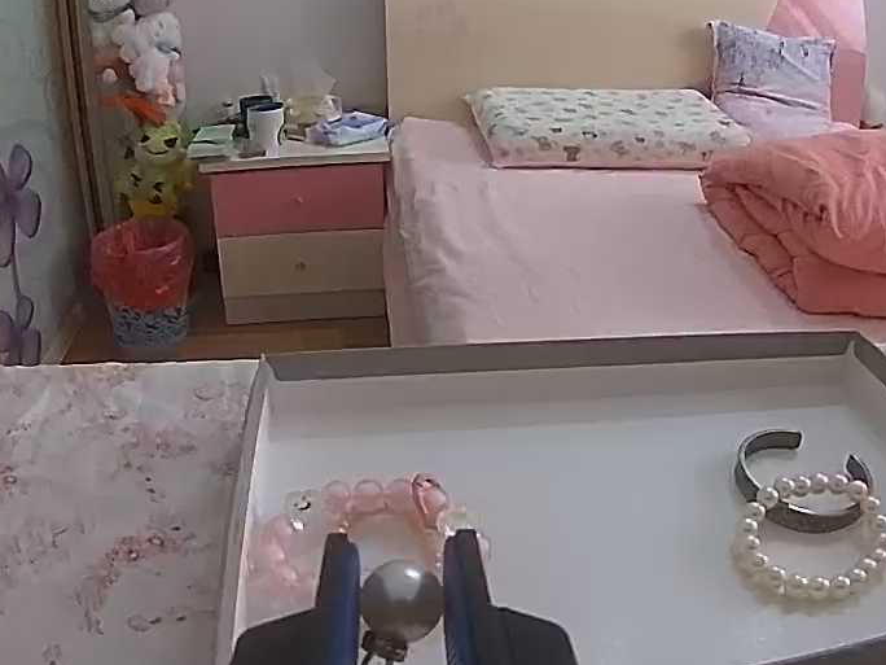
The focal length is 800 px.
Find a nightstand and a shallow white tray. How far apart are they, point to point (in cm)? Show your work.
Nightstand: pixel (299, 217), depth ≈ 192.9 cm
Shallow white tray: pixel (587, 462), depth ≈ 35.0 cm
Gap in the image plane ≈ 52.3 cm
Depth gap = 192.9 - 35.0 = 157.9 cm
Distance = sqrt(gap in the image plane^2 + depth gap^2) = sqrt(52.3^2 + 157.9^2) = 166.3 cm
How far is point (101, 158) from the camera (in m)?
2.166
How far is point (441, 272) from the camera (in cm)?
130.3
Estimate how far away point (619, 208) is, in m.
1.537
